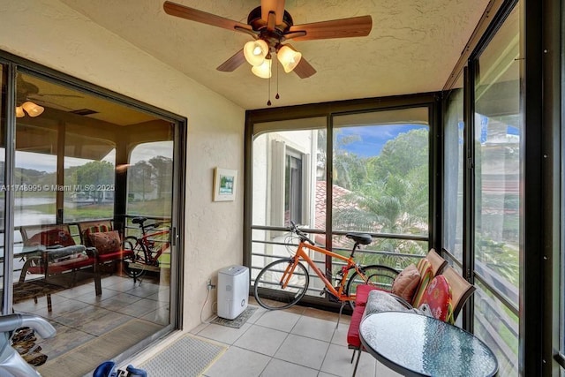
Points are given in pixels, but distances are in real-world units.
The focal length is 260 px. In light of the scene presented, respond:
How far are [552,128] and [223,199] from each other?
2772mm

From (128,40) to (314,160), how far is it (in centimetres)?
262

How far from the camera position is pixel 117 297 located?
225cm

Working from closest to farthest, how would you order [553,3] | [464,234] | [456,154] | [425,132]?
[553,3] → [464,234] → [456,154] → [425,132]

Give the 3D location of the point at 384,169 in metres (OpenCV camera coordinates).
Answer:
(1.23, -0.22, 3.10)

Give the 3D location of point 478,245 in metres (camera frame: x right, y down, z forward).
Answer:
(1.32, 0.38, 1.72)

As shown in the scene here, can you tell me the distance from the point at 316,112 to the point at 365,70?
970 millimetres

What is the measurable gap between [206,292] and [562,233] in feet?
9.45

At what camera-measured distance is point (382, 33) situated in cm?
182

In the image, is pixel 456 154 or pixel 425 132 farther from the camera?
pixel 425 132

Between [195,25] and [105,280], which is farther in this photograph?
[105,280]

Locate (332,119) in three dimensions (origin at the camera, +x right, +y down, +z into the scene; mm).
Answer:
(628, -867, 3234)

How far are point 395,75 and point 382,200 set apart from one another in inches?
55.1

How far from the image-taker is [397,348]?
123cm

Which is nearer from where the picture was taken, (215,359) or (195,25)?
(195,25)

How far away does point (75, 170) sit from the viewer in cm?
182

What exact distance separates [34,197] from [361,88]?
9.53ft

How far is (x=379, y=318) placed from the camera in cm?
152

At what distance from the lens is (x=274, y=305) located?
3297 millimetres

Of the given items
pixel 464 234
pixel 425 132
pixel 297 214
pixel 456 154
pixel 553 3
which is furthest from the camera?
pixel 297 214

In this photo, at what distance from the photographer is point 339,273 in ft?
9.95

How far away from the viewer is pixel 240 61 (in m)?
1.75

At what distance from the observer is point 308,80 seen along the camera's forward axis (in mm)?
2598
